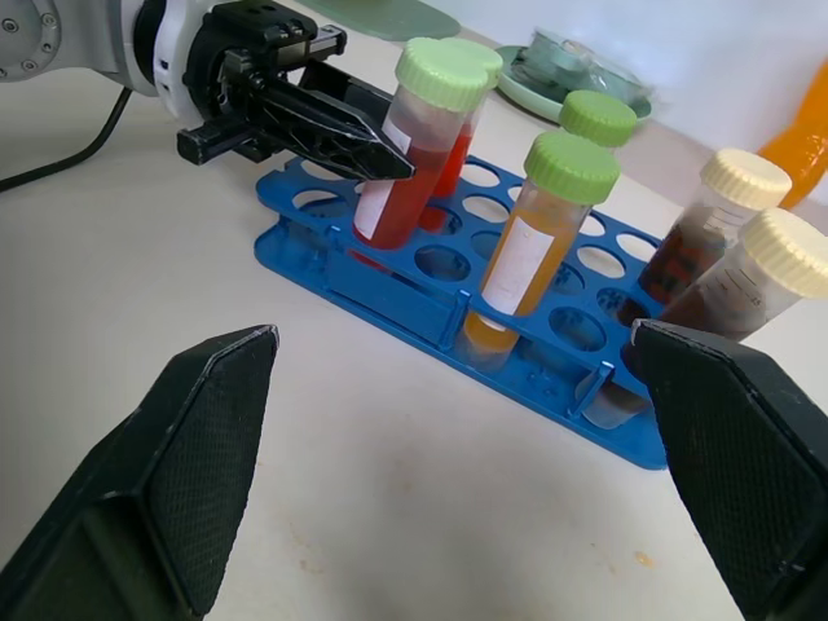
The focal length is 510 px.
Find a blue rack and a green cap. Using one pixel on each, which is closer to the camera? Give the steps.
Blue rack: pixel (415, 298), depth ≈ 24.3 cm
Green cap: pixel (564, 164), depth ≈ 18.0 cm
Comparison: 18.0 < 24.3
Answer: green cap
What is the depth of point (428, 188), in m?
0.22
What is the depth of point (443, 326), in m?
0.24
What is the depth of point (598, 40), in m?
0.60
